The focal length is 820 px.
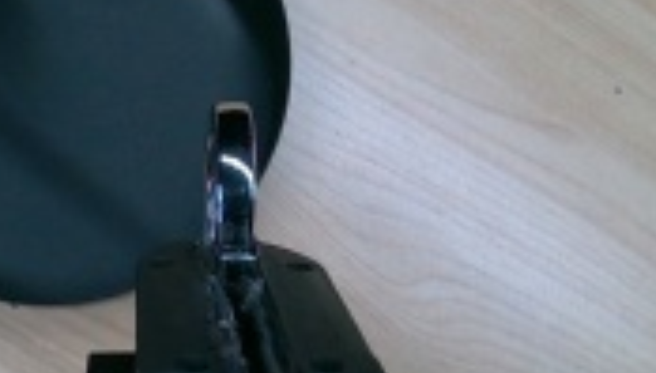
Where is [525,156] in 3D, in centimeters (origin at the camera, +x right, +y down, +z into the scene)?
(6.7, -0.9, 31.1)

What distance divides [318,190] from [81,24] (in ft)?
0.329

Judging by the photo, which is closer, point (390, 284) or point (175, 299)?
point (175, 299)

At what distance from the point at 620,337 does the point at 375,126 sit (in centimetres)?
11.2

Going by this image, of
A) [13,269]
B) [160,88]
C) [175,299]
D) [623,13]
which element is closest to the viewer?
[175,299]

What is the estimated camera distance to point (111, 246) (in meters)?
0.269

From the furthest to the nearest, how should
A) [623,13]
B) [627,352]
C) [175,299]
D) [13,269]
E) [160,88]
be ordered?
[623,13] > [627,352] > [160,88] > [13,269] > [175,299]

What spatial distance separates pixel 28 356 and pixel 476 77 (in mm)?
185

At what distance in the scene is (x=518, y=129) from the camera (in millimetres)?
312

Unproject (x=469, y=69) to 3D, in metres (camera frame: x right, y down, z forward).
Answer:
(0.047, -0.040, 0.312)

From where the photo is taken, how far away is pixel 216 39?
29.0 centimetres

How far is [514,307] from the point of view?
299 millimetres

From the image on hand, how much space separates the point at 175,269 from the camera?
0.110m

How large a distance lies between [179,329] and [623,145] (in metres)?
0.262

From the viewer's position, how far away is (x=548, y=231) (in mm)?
307

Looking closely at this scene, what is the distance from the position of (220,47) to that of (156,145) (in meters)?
0.041

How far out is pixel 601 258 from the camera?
310mm

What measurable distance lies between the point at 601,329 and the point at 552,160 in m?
0.061

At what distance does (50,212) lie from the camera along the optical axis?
267mm

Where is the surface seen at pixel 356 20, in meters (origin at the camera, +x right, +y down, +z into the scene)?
(0.008, -0.058, 0.306)

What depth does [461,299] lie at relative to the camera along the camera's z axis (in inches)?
11.63

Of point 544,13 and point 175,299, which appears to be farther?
point 544,13
